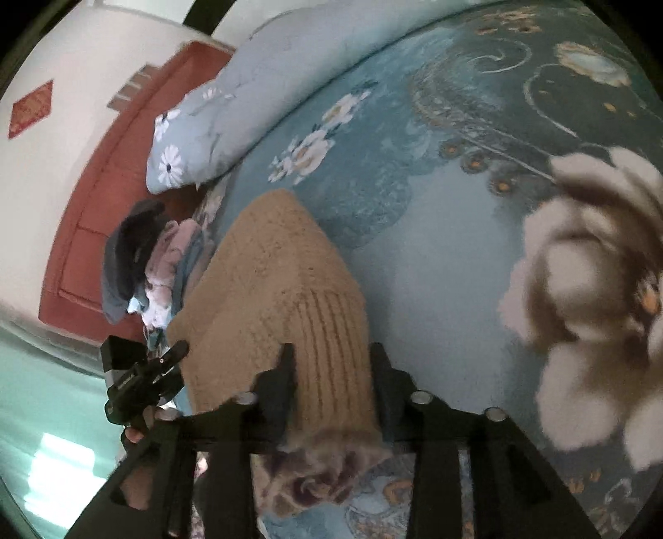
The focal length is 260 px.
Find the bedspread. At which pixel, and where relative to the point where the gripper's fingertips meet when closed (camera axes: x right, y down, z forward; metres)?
(435, 249), offset (0.064, -0.058, 0.016)

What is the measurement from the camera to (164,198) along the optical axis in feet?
2.829

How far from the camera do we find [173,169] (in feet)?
2.236

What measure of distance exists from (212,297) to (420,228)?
215 mm

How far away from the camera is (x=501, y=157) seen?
12.1 cm

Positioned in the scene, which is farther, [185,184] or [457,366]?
[185,184]

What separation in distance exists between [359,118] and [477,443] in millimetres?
320

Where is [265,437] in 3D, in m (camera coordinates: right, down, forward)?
(-0.021, 0.049, 0.070)

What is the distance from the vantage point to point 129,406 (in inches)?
8.64

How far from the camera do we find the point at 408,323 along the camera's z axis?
14.5cm

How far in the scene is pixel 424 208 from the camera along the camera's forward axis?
15.9 centimetres

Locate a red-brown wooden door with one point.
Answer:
(100, 183)

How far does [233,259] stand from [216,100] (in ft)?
2.671

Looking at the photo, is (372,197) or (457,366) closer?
(457,366)

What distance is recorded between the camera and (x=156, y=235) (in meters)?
0.423

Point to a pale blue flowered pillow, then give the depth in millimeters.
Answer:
[257,91], 555 millimeters

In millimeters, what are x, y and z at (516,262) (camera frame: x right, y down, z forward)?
(96, -11, 104)

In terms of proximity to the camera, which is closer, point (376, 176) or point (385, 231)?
point (385, 231)

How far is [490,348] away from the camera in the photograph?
0.342ft

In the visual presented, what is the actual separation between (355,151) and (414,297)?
0.579ft
